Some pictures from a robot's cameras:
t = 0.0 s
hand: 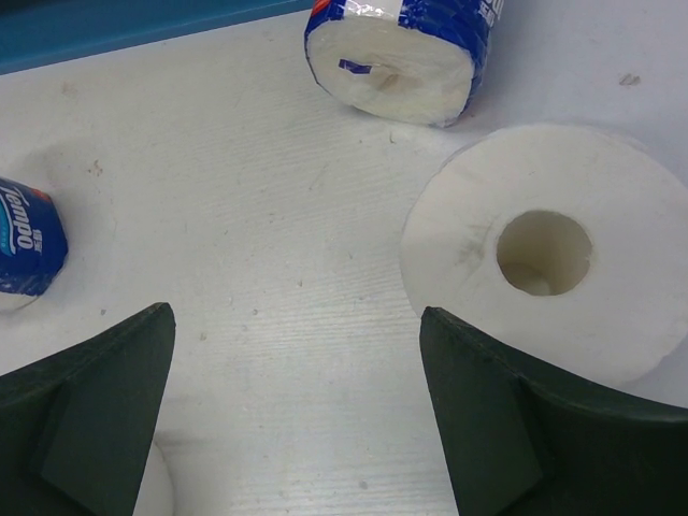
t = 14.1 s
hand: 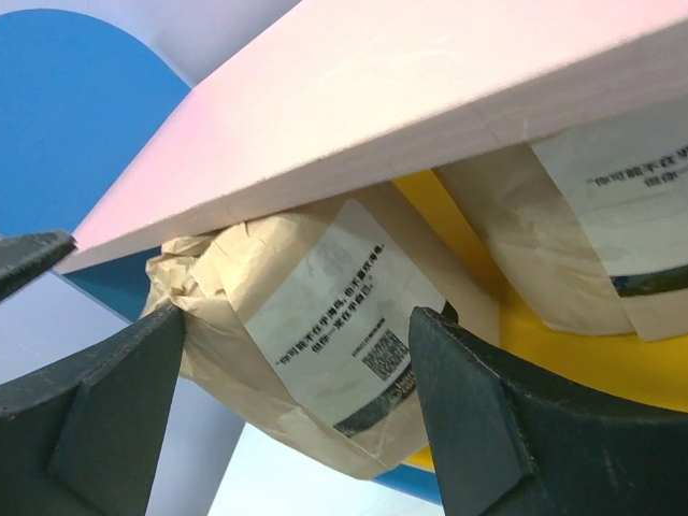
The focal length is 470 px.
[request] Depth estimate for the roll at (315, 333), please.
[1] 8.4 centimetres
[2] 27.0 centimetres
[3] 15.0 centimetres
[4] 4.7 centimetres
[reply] [3]
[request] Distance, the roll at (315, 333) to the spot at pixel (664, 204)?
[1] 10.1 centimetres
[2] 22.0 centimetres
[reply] [1]
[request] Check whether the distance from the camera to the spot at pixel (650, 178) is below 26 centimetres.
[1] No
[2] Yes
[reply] [2]
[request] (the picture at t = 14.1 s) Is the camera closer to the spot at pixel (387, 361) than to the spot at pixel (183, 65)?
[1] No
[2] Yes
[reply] [2]
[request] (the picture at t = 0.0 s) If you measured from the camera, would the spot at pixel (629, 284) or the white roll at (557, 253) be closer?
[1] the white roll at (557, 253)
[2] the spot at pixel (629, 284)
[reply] [2]
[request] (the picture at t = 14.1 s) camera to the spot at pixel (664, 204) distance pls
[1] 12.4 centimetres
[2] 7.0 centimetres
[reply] [1]
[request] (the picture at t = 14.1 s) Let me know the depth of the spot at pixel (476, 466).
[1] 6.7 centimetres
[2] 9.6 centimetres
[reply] [2]
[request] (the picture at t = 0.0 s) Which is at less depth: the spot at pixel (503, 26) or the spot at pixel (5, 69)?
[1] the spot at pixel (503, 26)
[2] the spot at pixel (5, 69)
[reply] [1]
